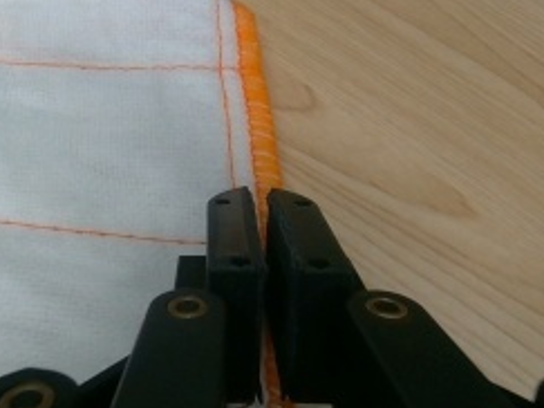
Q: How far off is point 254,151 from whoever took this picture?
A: 0.128 meters
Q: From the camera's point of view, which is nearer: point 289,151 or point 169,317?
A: point 169,317
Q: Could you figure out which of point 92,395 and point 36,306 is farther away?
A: point 36,306
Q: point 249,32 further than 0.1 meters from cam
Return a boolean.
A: true
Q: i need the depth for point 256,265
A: 0.076 meters
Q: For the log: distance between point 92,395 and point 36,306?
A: 0.045 meters
